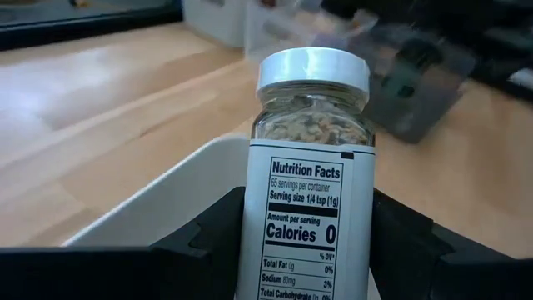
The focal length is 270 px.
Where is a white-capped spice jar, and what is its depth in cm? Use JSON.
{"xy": [310, 179], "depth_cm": 8.4}
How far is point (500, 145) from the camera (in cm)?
40.6
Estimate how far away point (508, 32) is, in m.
0.782
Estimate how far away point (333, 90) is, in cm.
9.0
